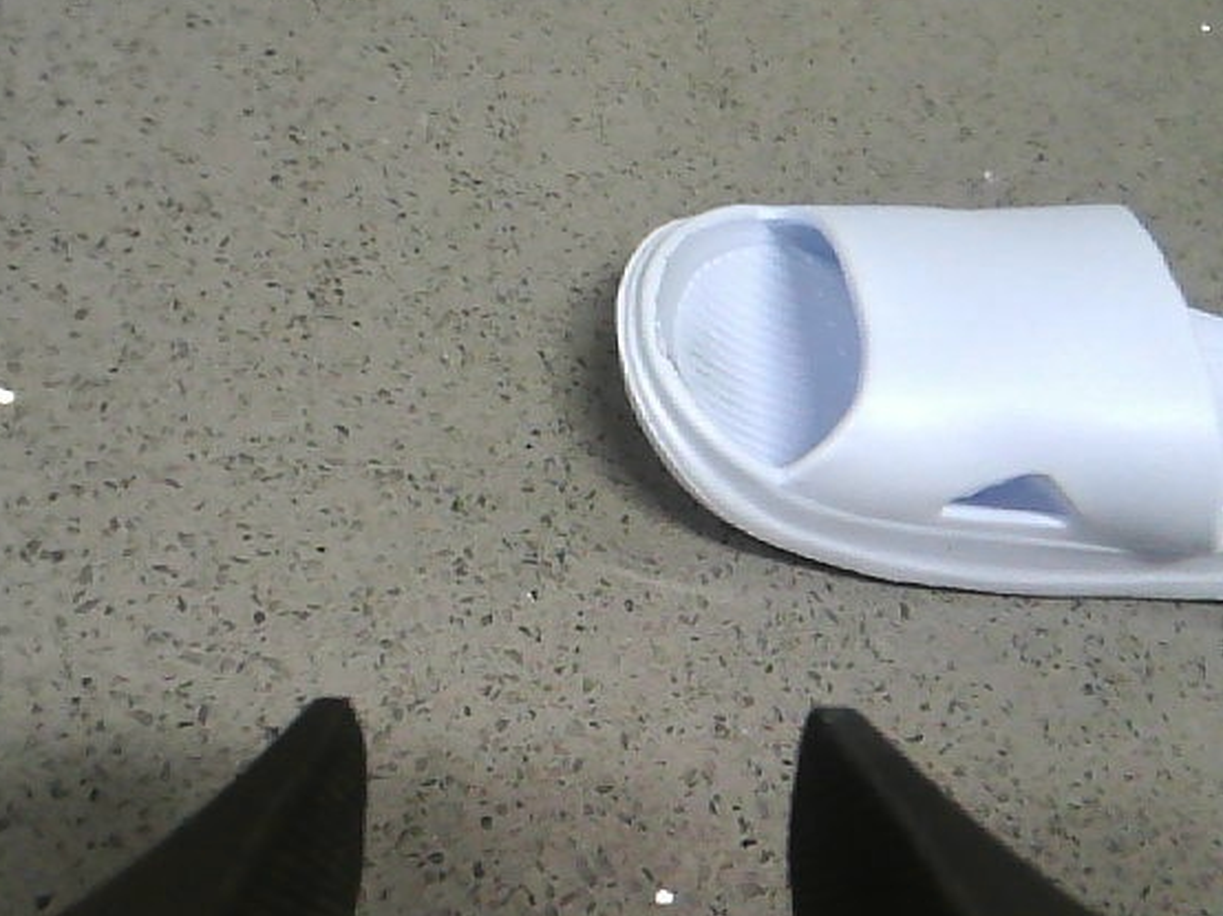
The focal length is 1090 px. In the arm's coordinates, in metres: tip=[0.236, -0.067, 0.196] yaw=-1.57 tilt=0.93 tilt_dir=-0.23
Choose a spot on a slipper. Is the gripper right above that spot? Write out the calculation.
Slipper: at (950, 398)
Going straight down, the gripper lands at: (420, 906)
Offset right in the image ≈ 0.093 m
Offset up in the image ≈ 0.099 m
Image right, in the arm's axes = (cos(yaw), sin(yaw)) = (cos(-1.57), sin(-1.57)) = (0.001, -1.000)
Image up, in the arm's axes = (-sin(yaw), cos(yaw)) = (1.000, 0.001)
Move = offset right × image right + offset up × image up = 0.093 × (0.001, -1.000) + 0.099 × (1.000, 0.001) = (0.099, -0.093) m
New position = tip + move = (0.236, -0.067) + (0.099, -0.093) = (0.335, -0.160) m
Length of the move = √(0.099² + (-0.093)²) = 0.136 m
Lined up (within 0.02 m)? 0.136 ≥ 0.02, so no
